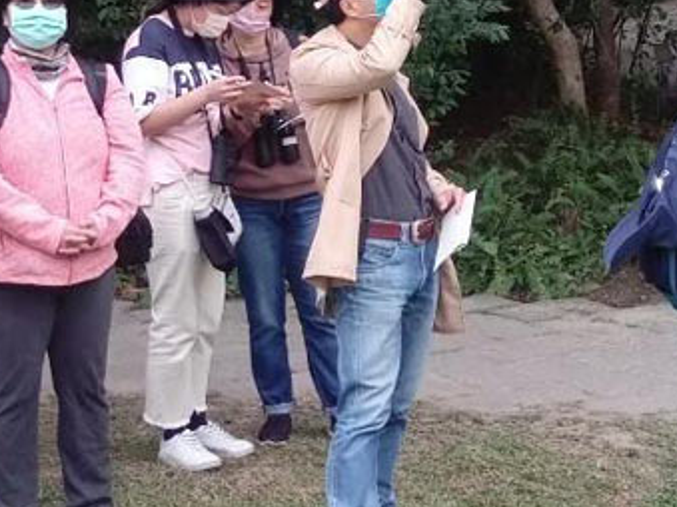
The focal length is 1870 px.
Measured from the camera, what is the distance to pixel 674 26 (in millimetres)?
13191

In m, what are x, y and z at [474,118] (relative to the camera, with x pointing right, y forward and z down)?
(0.95, 13.21, -0.94)

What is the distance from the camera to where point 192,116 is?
21.2 feet

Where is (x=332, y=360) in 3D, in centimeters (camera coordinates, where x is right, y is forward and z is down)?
(-2, 692, 40)

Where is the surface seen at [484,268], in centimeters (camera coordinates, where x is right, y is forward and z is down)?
(77, 1000, 8)

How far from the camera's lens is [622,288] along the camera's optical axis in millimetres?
9682

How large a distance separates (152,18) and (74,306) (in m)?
1.39

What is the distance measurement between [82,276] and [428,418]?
82.9 inches

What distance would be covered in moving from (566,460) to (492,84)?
23.2 ft

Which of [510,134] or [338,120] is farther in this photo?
[510,134]

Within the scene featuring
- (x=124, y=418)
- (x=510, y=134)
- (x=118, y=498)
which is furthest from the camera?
(x=510, y=134)

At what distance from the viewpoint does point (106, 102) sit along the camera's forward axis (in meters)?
5.69

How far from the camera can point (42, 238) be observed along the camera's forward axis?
5338 millimetres

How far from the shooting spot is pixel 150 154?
256 inches

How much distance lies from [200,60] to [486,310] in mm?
3297

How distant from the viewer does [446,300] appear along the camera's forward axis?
5.73 meters

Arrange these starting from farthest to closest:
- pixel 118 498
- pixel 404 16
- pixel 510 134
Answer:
pixel 510 134
pixel 118 498
pixel 404 16

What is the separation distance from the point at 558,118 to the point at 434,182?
679cm

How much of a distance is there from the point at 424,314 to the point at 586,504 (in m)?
1.16

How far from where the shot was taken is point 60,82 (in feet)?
18.3

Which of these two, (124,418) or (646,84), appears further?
(646,84)

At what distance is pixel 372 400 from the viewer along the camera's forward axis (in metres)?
5.18
